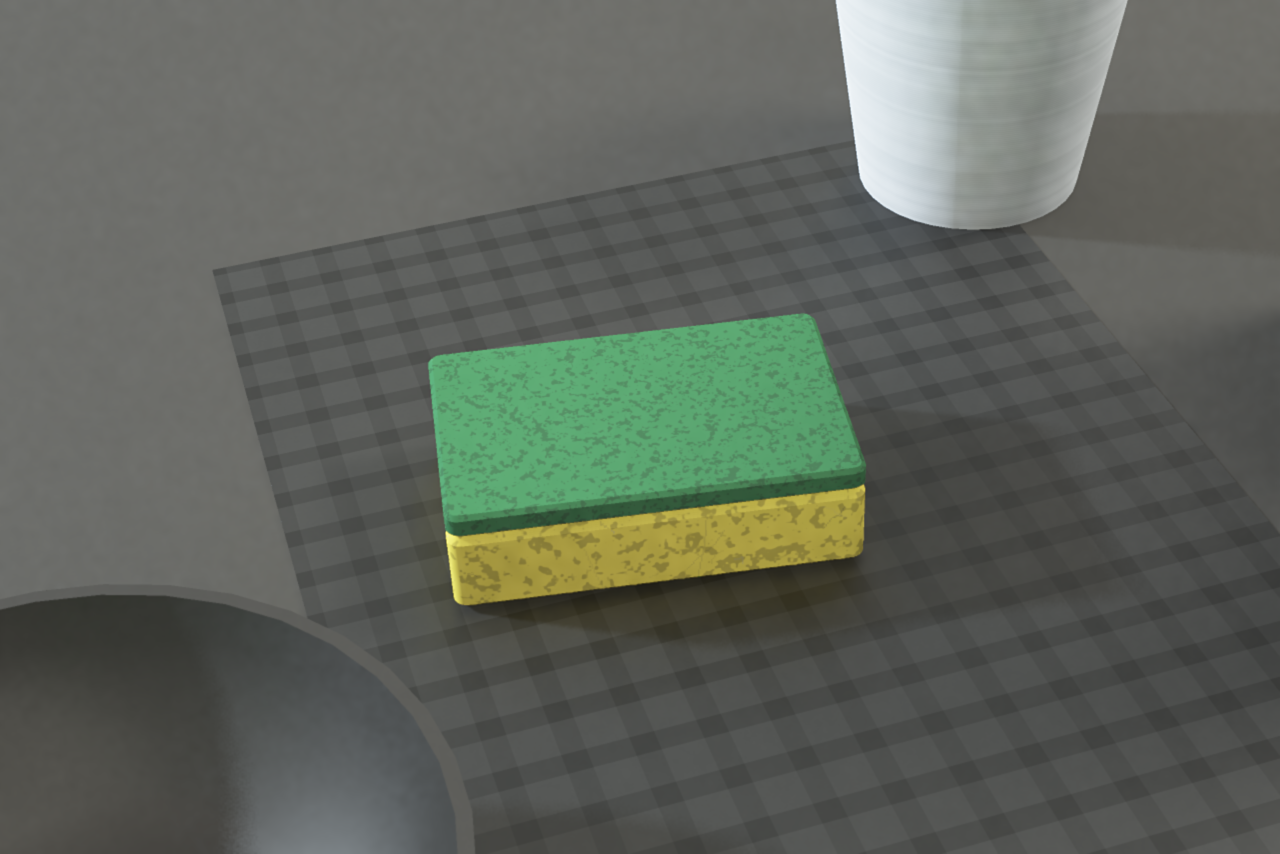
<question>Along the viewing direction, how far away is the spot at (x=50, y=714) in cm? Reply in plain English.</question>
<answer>The camera is 41.3 centimeters from the spot at (x=50, y=714).</answer>
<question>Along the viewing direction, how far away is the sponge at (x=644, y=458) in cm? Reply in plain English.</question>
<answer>The camera is 45.9 centimeters from the sponge at (x=644, y=458).</answer>
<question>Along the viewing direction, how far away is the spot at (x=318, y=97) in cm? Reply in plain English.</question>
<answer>The camera is 64.4 centimeters from the spot at (x=318, y=97).</answer>
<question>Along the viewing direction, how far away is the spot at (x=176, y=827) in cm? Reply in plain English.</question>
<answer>The camera is 40.8 centimeters from the spot at (x=176, y=827).</answer>
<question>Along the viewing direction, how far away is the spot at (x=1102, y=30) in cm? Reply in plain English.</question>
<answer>The camera is 53.9 centimeters from the spot at (x=1102, y=30).</answer>
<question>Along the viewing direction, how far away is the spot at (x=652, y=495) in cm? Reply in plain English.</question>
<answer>The camera is 45.0 centimeters from the spot at (x=652, y=495).</answer>
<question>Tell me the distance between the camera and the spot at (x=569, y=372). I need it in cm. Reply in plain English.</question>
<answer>The camera is 48.5 centimeters from the spot at (x=569, y=372).</answer>
